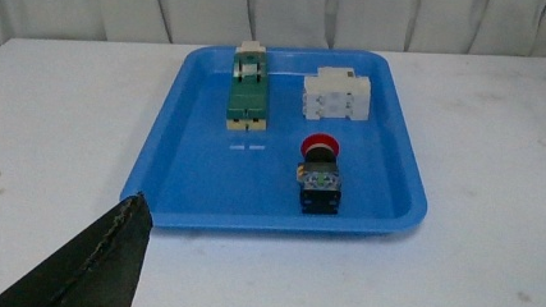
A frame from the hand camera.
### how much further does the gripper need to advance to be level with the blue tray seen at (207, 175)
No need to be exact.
0.32 m

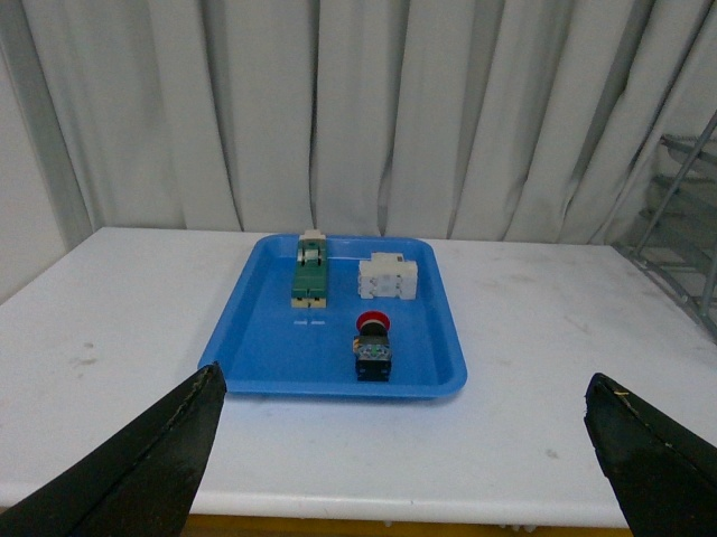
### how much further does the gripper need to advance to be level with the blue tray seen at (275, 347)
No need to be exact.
0.32 m

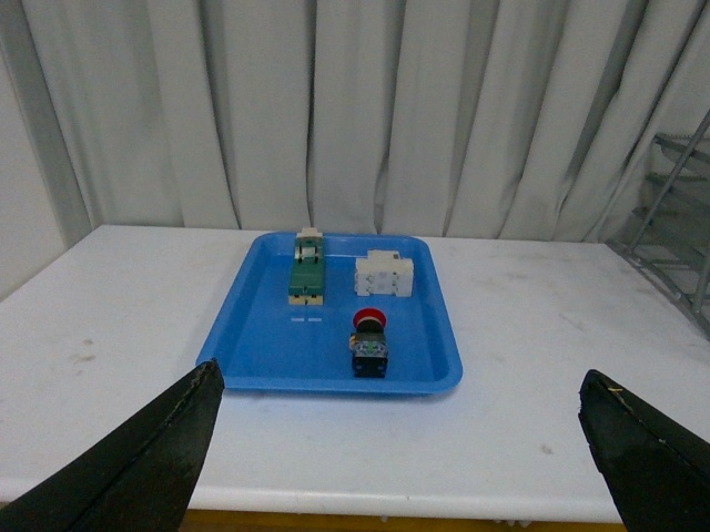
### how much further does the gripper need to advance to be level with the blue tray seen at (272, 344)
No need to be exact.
0.32 m

